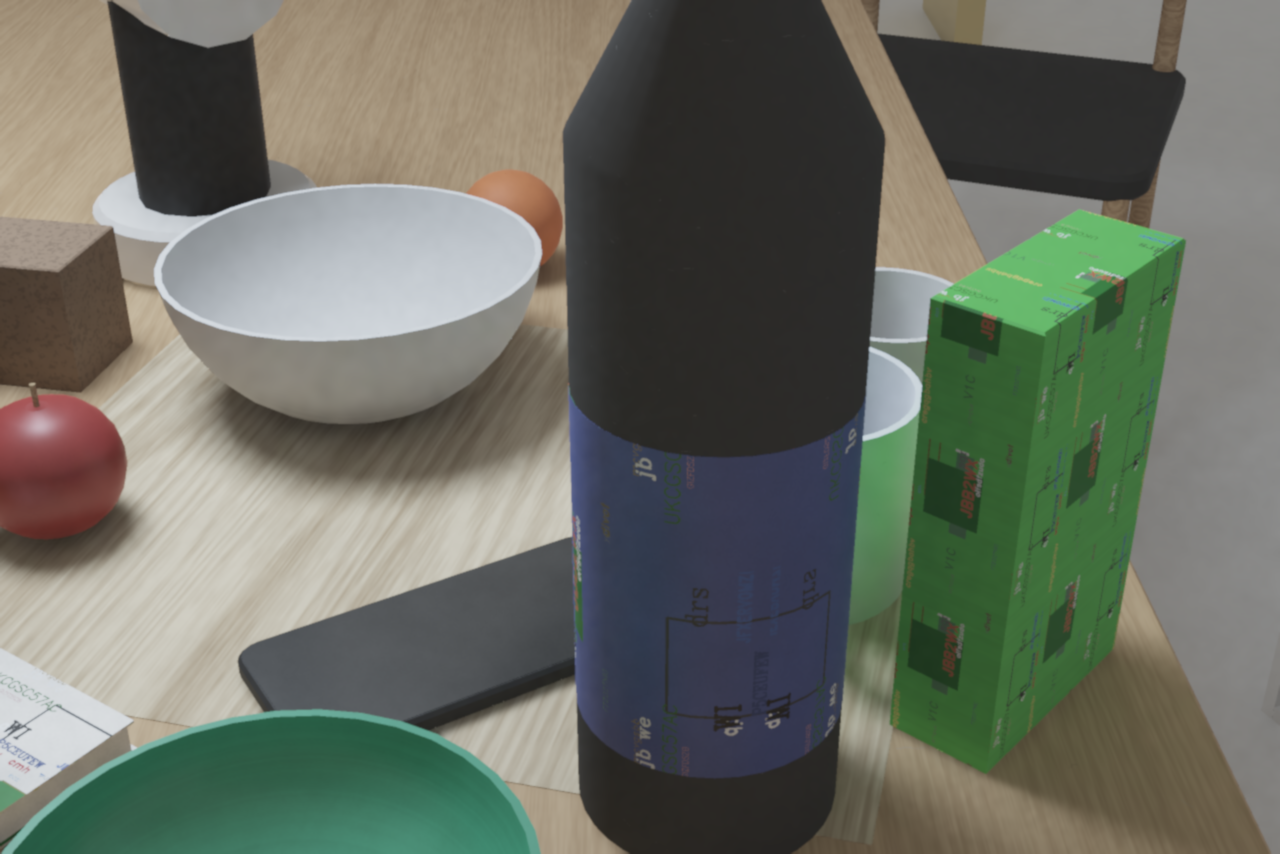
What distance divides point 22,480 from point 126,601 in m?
0.064

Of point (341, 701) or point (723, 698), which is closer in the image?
point (723, 698)

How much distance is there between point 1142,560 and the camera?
6.334 feet

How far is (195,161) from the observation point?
2.942 feet

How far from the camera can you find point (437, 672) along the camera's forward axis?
605mm

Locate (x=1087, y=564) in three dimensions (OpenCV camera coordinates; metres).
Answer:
(0.156, 0.048, 0.577)

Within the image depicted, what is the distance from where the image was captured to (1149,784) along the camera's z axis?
56.6 centimetres

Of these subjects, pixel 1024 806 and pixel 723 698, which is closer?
pixel 723 698

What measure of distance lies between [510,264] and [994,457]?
1.204 ft

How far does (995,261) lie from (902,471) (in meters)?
0.118

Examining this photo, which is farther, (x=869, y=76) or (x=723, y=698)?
(x=869, y=76)

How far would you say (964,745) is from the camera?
22.46 inches

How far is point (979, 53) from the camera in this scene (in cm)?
210.9

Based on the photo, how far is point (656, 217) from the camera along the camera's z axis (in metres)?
0.422

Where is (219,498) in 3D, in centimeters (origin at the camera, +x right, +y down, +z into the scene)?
(-18.4, 3.1, 72.4)

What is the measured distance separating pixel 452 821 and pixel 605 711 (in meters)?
0.059

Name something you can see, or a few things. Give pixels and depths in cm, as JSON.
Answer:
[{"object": "bowl", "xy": [350, 290], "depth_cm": 86.0}]

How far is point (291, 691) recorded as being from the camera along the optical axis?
596mm
